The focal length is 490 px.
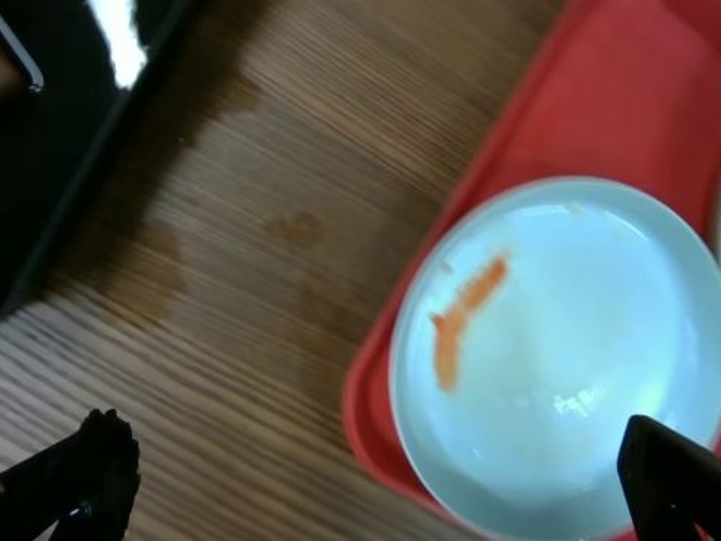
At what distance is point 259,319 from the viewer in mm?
237

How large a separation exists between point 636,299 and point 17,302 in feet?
0.979

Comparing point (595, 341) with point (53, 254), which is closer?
point (53, 254)

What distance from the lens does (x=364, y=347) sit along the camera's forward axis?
0.230 meters

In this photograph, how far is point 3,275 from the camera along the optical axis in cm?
21.8

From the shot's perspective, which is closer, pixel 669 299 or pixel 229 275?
pixel 229 275

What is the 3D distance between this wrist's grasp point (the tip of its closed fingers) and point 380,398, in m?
0.150

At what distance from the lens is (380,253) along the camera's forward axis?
0.795 feet

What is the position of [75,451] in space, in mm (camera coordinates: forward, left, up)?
(80, 46, -29)

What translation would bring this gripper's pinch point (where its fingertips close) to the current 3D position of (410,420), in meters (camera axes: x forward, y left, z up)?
(0.144, -0.023, -0.040)

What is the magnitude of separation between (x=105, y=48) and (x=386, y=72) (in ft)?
0.416

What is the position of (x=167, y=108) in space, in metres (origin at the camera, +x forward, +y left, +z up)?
(0.225, 0.088, 0.074)

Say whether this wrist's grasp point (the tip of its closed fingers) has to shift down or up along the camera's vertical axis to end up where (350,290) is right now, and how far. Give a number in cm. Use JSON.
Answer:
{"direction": "up", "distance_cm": 2.4}

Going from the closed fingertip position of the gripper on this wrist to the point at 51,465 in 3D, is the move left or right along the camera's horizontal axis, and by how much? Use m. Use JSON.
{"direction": "left", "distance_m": 0.049}

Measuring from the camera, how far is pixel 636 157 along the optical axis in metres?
0.253

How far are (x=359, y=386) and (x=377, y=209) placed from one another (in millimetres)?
86

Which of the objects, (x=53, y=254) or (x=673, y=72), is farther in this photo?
(x=673, y=72)

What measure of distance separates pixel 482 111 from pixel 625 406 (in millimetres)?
176

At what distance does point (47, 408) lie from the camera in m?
0.228

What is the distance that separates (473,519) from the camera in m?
0.238

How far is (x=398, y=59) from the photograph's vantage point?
0.779 feet

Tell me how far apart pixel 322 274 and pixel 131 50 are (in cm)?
13.1

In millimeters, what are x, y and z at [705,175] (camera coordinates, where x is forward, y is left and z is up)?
(259, -189, 52)

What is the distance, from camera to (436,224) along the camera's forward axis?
238mm

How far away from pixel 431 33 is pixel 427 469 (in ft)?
0.700
